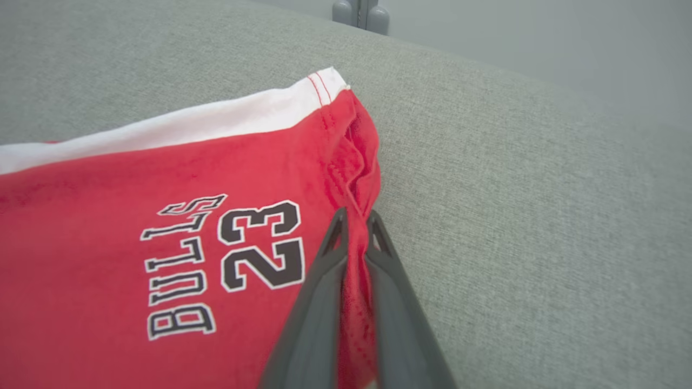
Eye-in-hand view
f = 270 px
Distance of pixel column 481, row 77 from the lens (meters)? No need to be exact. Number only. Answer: 0.21
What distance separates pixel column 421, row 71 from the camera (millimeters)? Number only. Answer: 209
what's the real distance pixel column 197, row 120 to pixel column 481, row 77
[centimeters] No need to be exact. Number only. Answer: 21
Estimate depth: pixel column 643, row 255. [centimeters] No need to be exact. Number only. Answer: 14
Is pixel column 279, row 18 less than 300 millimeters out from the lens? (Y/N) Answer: Y
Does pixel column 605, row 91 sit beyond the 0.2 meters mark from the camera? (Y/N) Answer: Y
